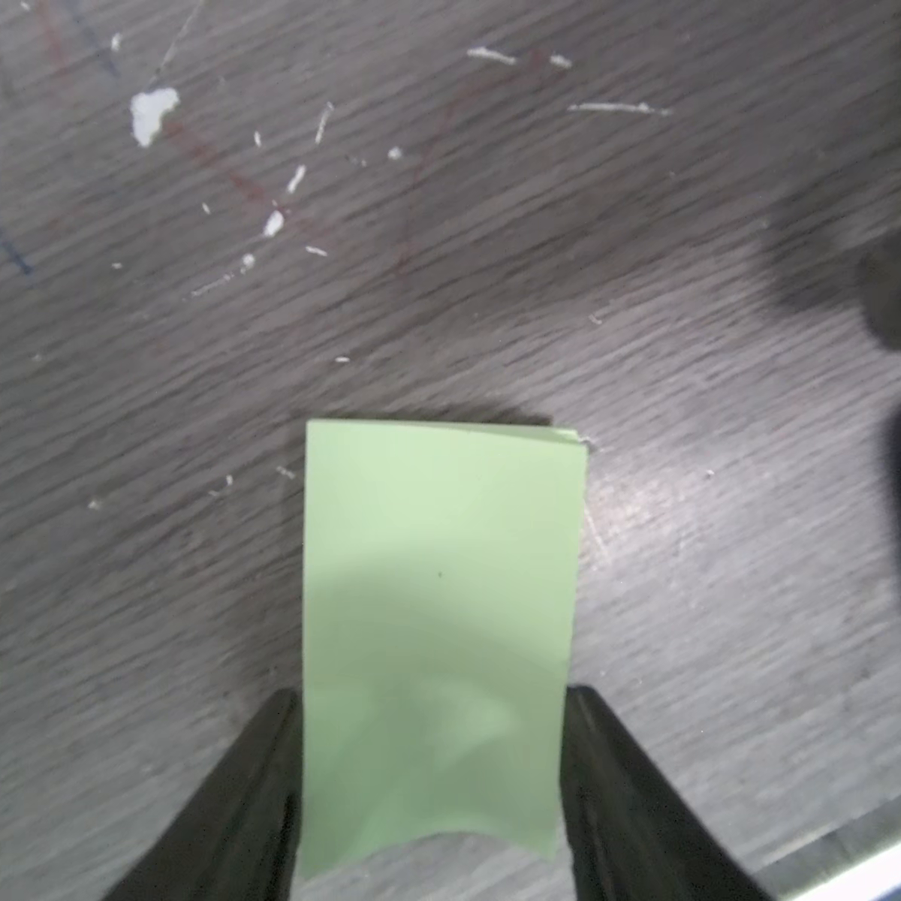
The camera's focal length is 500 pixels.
Q: How far is the light green sticky note at [442, 511] beyond where the jaws currently end, along the gripper axis?
A: about 0.9 cm
Q: Lining up with the light green sticky note at [442, 511] — what's the left/right and up/down move for the gripper?
A: right: 0.3 cm / up: 3.8 cm
